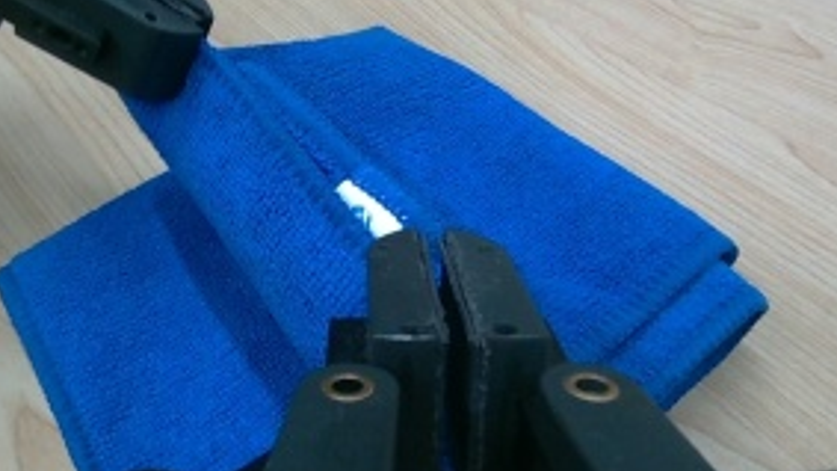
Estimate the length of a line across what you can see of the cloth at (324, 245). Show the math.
Physical span ≈ 18.0 cm
Opposite edges: (4, 301), (651, 188)
Apparent span = √((651 - 4)² + (301 - 188)²) = 657 px
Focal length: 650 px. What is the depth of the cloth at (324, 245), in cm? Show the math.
Distance from the camera = focal length × physical span / apparent span = 650 × 18.0 / 657 = 17.8 cm
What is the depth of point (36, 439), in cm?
17.0
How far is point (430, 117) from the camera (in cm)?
19.7
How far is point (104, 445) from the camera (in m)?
0.145
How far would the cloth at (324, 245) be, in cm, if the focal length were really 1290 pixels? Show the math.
Distance from the camera = focal length × physical span / apparent span = 1290 × 18.0 / 657 = 35.3 cm
